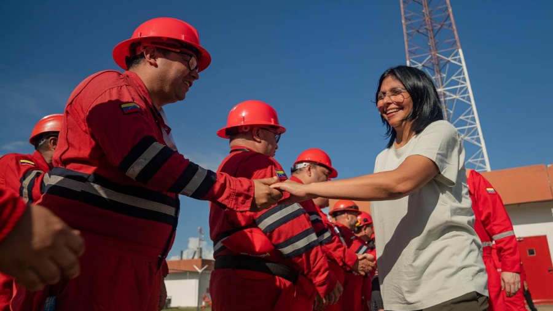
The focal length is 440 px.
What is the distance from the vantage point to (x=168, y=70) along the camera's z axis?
3049 mm

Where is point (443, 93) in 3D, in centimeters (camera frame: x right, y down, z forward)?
(1024, -383, 2727)

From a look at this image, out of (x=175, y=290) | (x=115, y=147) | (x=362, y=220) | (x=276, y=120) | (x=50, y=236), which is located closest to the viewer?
(x=50, y=236)

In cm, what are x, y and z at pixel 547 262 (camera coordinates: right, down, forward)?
(969, 381, 1587)

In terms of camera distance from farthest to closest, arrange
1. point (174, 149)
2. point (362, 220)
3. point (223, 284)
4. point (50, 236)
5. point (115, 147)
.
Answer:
point (362, 220) → point (223, 284) → point (174, 149) → point (115, 147) → point (50, 236)

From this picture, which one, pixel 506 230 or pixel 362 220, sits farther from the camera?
pixel 362 220

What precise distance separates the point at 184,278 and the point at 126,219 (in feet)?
102

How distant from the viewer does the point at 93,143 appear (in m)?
2.40

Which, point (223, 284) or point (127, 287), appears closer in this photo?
point (127, 287)

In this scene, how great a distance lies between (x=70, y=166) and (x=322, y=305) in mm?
2890

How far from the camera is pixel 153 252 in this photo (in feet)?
8.13

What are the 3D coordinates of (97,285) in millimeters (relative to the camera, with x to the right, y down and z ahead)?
(-878, 637, 2176)

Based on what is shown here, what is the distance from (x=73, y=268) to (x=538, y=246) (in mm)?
18331

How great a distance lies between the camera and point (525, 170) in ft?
55.2

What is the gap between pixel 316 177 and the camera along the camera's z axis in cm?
654

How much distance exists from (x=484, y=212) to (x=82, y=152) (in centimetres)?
461

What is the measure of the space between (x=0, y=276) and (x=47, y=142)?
1704 mm

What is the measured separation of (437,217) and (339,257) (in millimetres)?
2803

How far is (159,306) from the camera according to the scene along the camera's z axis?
3543mm

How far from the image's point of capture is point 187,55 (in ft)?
10.5

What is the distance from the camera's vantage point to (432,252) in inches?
99.3

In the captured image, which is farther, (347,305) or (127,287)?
(347,305)

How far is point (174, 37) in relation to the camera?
309 centimetres
